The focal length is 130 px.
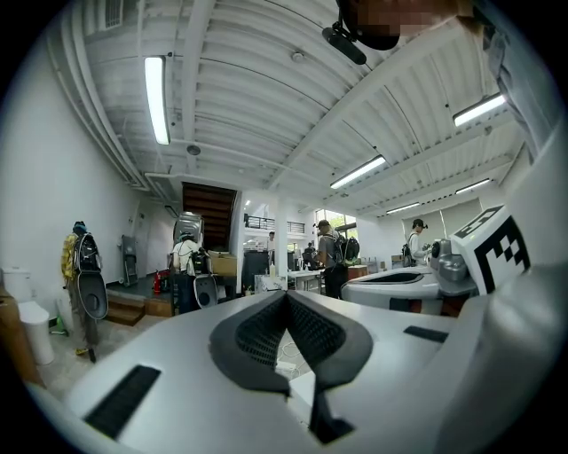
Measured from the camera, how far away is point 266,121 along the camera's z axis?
156.5cm

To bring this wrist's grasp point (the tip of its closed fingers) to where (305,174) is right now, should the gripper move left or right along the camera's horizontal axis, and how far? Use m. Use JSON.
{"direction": "right", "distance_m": 0.409}

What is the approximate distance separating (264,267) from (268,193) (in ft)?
5.749

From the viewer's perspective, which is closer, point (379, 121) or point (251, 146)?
point (379, 121)

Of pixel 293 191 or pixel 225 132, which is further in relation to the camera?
pixel 293 191

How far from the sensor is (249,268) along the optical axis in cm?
283.4

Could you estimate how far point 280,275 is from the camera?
9.156 ft

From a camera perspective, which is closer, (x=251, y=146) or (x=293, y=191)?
(x=251, y=146)

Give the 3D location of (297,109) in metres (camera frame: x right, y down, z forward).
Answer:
(0.167, -1.510, 1.398)

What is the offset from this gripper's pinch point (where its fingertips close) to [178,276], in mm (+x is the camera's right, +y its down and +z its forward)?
(-1482, 644, 1405)

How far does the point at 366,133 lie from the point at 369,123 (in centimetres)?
19.4

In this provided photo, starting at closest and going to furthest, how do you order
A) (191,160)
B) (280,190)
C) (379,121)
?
1. (379,121)
2. (191,160)
3. (280,190)

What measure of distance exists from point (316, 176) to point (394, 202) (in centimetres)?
317.3

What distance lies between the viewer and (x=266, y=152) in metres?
2.183

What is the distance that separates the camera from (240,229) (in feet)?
9.625

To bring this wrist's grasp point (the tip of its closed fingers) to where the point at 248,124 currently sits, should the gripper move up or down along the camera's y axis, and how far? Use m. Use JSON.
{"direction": "up", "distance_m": 1.504}

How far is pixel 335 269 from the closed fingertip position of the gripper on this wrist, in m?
2.000

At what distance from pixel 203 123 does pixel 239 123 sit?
52.8 centimetres

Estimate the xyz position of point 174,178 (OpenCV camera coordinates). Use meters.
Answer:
(-2.328, -1.008, 2.268)

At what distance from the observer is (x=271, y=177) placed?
2.944 m

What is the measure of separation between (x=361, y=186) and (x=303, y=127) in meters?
2.171

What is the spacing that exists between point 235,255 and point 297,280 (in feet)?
5.176

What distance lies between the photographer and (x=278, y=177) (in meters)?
2.641

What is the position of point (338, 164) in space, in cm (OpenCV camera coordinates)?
(109.1, -125.8, 247.1)

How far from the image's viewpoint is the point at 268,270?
2.731 metres

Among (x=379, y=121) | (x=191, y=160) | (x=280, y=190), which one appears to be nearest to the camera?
(x=379, y=121)

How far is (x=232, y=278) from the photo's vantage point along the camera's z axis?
196.9 cm
